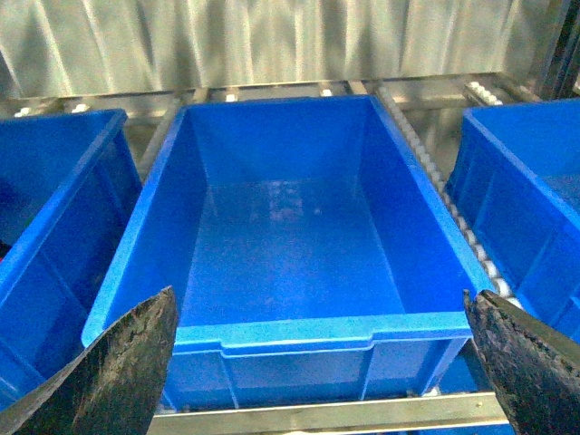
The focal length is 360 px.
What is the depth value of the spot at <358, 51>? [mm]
1172
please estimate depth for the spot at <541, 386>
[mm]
74
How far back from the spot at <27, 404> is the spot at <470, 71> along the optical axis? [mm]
1150
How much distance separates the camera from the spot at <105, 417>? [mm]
70
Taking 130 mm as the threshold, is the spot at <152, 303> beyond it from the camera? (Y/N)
N.
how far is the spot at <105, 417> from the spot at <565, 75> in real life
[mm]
1232
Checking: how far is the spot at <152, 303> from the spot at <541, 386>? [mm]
89
